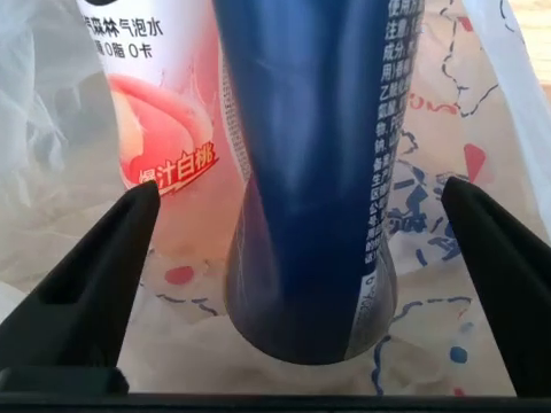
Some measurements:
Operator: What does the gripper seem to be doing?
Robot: Grasping the dark blue container
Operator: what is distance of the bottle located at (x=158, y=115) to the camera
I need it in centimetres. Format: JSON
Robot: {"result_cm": 14.0}
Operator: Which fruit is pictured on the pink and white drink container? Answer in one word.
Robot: Peach
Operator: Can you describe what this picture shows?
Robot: Black gripper fingers are on either side of a dark blue container with white Chinese text, next to a pink and white drink container with peach artwork, on crinkled, see-through plastic with printed designs.
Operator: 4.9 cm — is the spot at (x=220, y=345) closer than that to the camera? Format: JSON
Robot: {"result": false}
